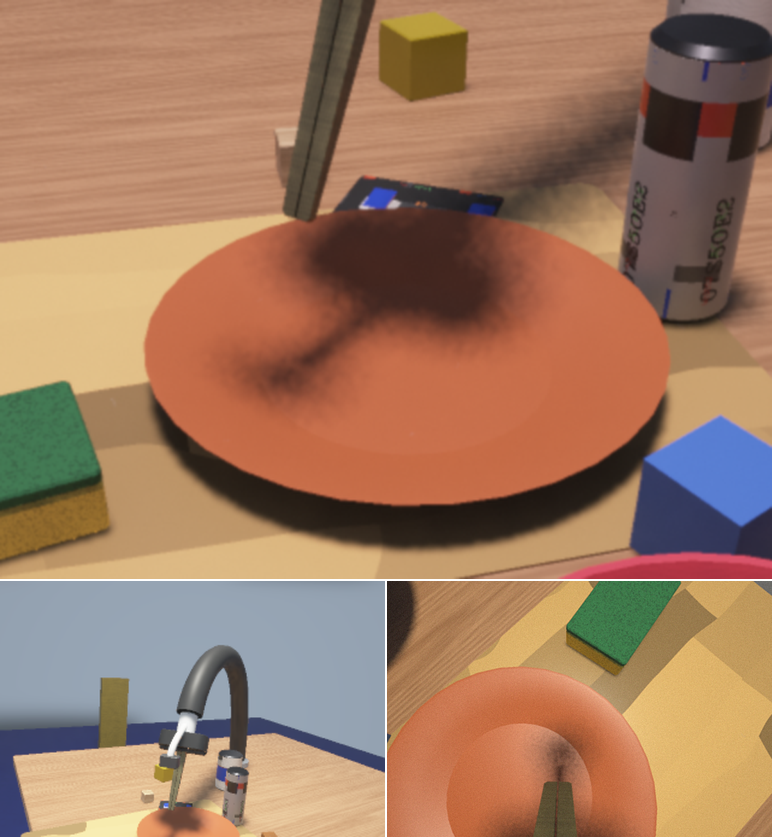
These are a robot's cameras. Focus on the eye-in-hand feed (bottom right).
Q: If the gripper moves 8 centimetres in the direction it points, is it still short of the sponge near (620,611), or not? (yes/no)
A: Yes
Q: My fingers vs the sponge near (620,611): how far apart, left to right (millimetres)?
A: right: 51
